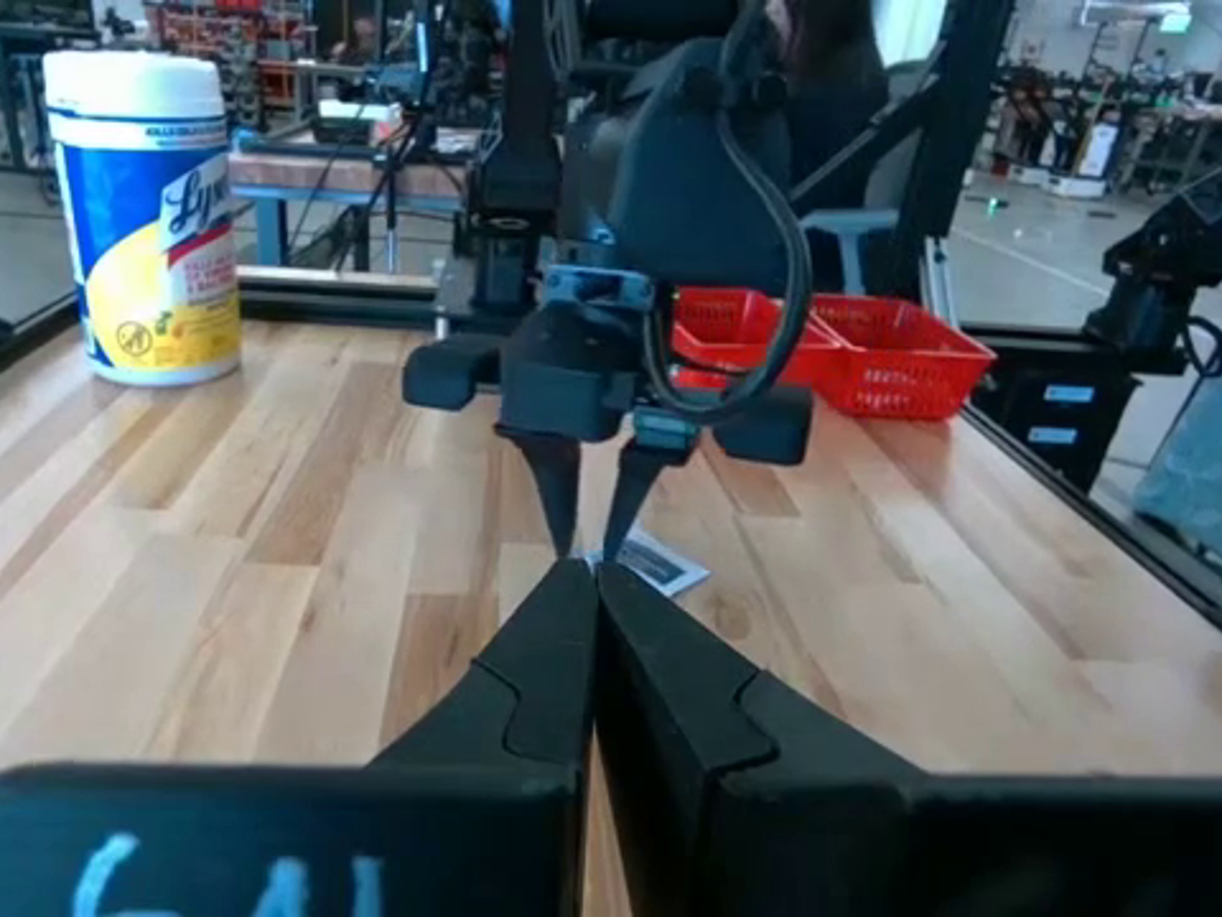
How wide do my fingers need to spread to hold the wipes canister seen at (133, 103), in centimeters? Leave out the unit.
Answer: 10.3
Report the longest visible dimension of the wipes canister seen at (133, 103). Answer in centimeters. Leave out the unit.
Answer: 21.2
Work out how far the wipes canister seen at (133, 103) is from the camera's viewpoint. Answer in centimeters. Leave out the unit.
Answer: 50.1
